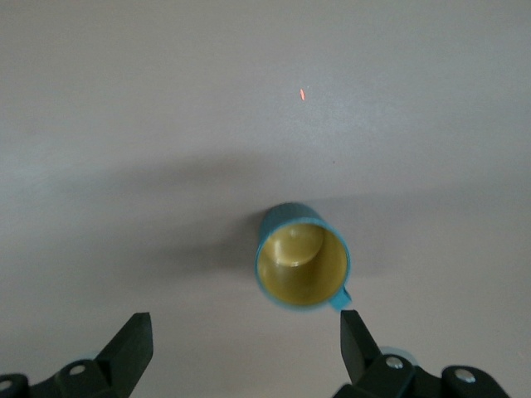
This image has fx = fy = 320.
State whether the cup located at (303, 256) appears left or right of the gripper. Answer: right
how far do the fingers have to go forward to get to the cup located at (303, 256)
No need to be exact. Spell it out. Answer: twenty centimetres
